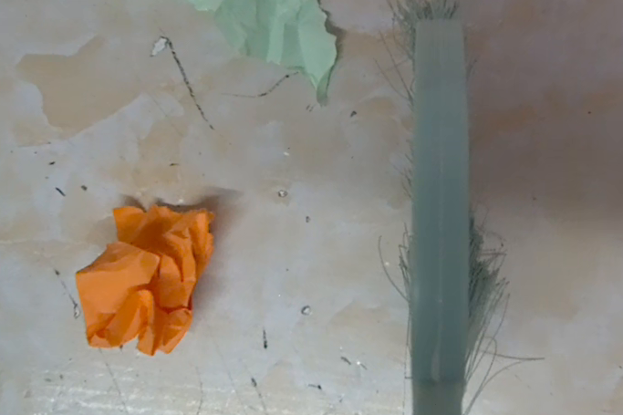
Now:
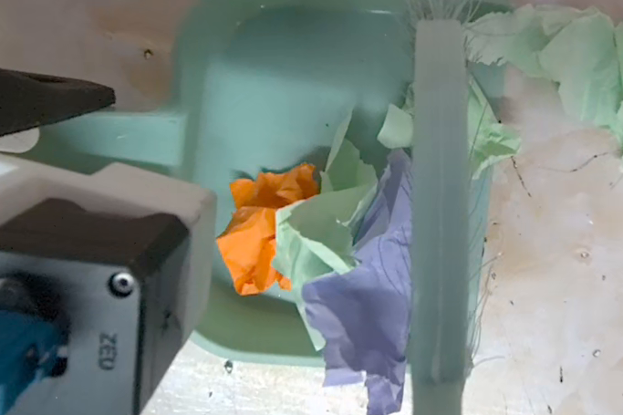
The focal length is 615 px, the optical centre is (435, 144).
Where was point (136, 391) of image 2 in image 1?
moved
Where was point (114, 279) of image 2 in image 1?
moved
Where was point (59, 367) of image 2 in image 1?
moved
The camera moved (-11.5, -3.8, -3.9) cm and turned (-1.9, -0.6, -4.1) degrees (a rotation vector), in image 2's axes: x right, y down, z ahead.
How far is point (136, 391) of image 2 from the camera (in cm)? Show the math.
In image 1: it moved, so can't triangulate
Depth by eye ≈ 11.9 cm
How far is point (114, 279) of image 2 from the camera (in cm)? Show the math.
In image 1: it moved, so can't triangulate
Depth by eye ≈ 11.3 cm
